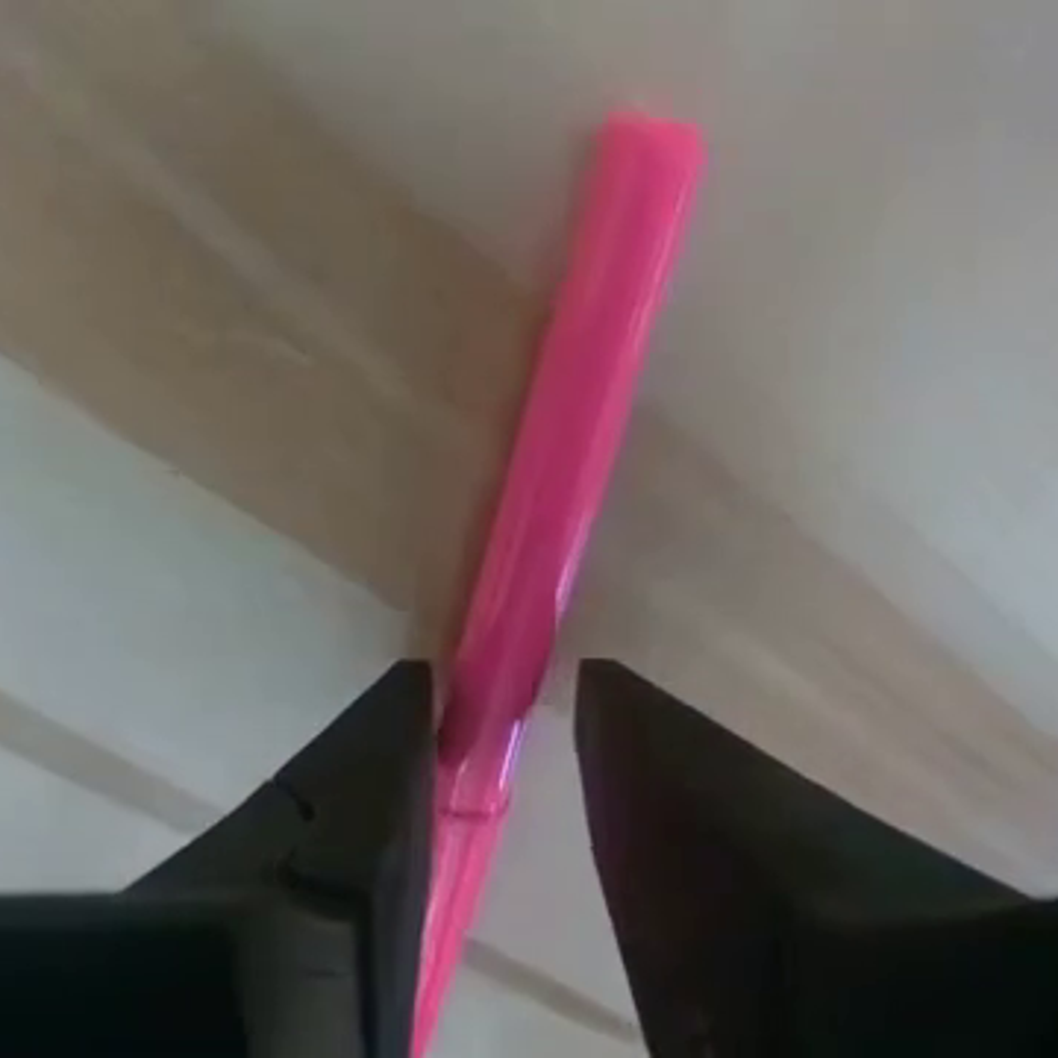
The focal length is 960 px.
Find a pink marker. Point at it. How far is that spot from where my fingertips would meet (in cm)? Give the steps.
Where the fingertips would meet: pixel (510, 698), depth ≈ 10.9 cm
Pink marker: pixel (539, 483), depth ≈ 9.8 cm
Forward = object depth − fingertip depth = 9.8 − 10.9 = -1.1 cm
Right of the fingertips ≈ 0.2 cm
Down from the fingertips ≈ -2.4 cm
Total distance = √(forward² + right² + down²) = √((-1.1)² + 0.2² + (-2.4)²) = 2.6 cm
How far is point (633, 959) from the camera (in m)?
0.086
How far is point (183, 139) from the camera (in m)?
0.083
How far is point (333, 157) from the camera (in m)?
0.084
